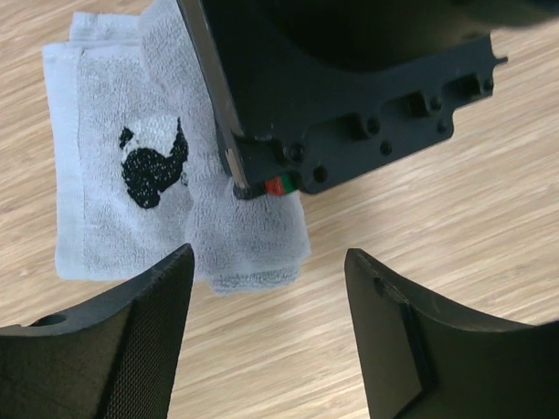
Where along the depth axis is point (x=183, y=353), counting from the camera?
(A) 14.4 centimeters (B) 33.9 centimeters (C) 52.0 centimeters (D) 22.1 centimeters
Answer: D
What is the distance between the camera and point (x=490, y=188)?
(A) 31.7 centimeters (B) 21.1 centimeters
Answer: B
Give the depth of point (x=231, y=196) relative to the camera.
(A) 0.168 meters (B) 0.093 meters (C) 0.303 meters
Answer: A
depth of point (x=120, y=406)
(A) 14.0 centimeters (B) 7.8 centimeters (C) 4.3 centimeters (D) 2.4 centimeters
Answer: B
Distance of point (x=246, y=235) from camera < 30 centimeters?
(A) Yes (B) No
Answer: A
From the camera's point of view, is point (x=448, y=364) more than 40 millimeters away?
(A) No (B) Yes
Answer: B
